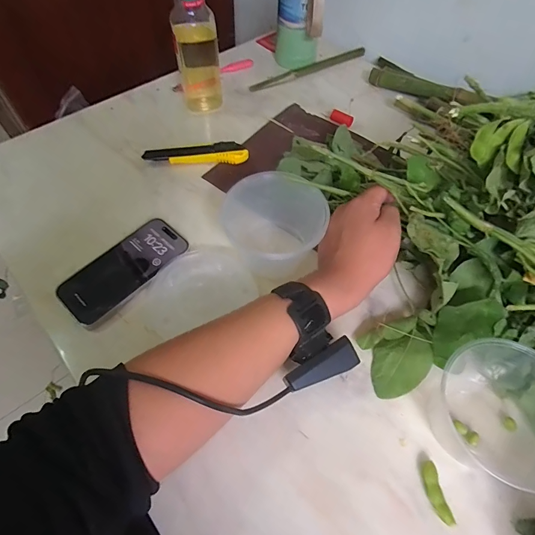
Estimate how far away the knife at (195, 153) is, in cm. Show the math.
Opposite edges: (143, 153), (249, 153)
Actual size across the line of sight ≈ 15.2 cm
Apparent size = 249 - 143 = 106 px
Focal length ≈ 350 px
Depth = focal length * actual size / apparent size = 350 * 15.2 / 106 = 50.2 cm
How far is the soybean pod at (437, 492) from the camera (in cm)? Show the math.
Opposite edges: (423, 460), (447, 525)
Actual size across the line of sight ≈ 6.0 cm
Apparent size = sqrt((447 - 423)^2 + (525 - 460)^2) = 69 px
Depth = focal length * actual size / apparent size = 350 * 6.0 / 69 = 30.4 cm
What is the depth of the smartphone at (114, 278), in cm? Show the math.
Opposite edges: (68, 311), (175, 230)
Actual size across the line of sight ≈ 15.5 cm
Apparent size = sqrt((175 - 68)^2 + (311 - 230)^2) = 134 px
Depth = focal length * actual size / apparent size = 350 * 15.5 / 134 = 40.5 cm
